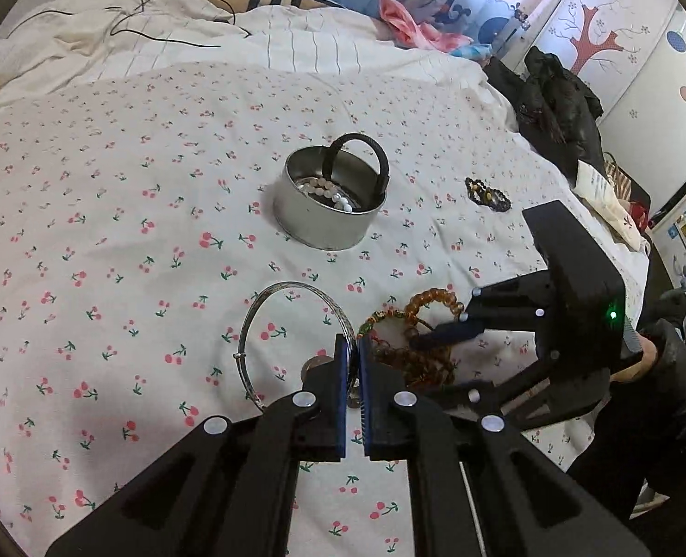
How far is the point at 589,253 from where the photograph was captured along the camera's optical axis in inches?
3.91

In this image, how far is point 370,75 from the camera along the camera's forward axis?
0.527 meters

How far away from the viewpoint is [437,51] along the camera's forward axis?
0.708m

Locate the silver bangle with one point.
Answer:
(276,335)

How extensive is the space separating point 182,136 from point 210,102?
0.299 ft

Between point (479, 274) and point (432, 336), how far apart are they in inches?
5.10

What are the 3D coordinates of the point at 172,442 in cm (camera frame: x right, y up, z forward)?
(-10.7, -10.3, 13.4)

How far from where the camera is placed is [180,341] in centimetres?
17.1

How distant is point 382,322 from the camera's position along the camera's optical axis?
0.769ft

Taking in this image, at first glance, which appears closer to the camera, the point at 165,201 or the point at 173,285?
the point at 173,285

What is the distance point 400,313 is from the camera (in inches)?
9.50

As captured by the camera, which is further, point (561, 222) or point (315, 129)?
point (315, 129)

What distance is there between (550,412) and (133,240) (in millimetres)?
318

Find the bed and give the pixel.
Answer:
[119,247]

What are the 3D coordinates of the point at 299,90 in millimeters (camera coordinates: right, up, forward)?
(-72, 304, 386)

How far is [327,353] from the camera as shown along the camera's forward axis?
207mm

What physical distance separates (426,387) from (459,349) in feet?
0.186

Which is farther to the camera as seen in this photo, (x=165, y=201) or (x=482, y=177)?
(x=482, y=177)

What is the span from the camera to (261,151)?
300mm
